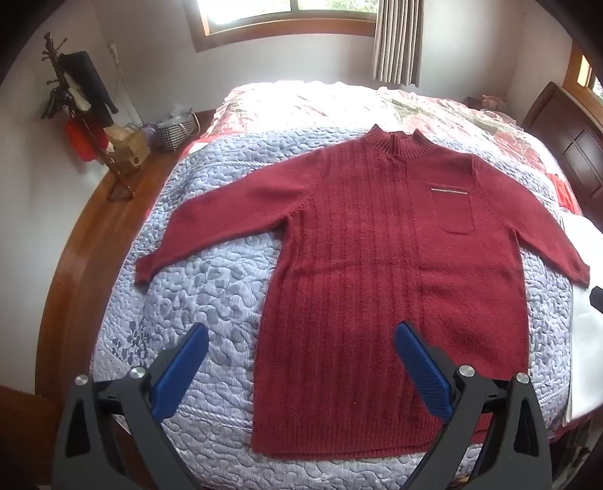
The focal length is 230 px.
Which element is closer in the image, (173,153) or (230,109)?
(230,109)

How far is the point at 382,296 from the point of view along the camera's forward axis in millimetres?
312

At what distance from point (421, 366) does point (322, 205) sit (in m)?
0.352

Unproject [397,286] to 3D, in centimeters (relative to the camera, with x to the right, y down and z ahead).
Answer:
(14.2, 4.4, 31.8)

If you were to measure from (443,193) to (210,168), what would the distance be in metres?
0.509

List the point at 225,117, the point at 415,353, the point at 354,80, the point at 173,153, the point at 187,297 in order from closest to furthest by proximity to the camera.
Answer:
the point at 415,353, the point at 187,297, the point at 225,117, the point at 354,80, the point at 173,153

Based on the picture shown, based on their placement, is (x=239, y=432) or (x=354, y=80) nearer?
(x=239, y=432)

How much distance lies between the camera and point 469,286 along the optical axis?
0.997ft

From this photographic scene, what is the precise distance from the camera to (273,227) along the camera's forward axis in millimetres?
387

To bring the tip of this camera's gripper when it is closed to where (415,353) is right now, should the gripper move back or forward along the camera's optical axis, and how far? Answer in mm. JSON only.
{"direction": "back", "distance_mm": 45}

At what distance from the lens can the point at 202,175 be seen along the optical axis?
1.550 ft

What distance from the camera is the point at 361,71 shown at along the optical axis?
1.301 metres

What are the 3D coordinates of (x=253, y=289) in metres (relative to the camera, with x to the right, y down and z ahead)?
(-0.072, 0.050, 0.335)

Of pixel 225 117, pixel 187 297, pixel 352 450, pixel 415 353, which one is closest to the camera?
pixel 415 353

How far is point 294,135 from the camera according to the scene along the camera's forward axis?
50.5 cm

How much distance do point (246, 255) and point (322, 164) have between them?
0.786 feet

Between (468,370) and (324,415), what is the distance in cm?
26.2

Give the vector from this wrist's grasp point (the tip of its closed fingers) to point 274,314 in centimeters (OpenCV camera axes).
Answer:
(-3.6, 4.5, 17.6)

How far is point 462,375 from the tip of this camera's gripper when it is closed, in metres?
0.092

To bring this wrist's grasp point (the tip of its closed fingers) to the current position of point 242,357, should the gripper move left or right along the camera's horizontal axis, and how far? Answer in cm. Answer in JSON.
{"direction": "left", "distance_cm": 8.1}

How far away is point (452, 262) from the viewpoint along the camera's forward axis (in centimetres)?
32.4

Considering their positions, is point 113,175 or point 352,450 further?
point 113,175

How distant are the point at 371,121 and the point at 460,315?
944mm

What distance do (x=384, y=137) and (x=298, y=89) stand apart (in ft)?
3.059

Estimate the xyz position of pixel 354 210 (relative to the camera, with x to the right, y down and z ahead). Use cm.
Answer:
(9.4, -8.1, 39.9)

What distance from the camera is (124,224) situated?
4.640 feet

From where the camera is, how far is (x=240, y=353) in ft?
0.960
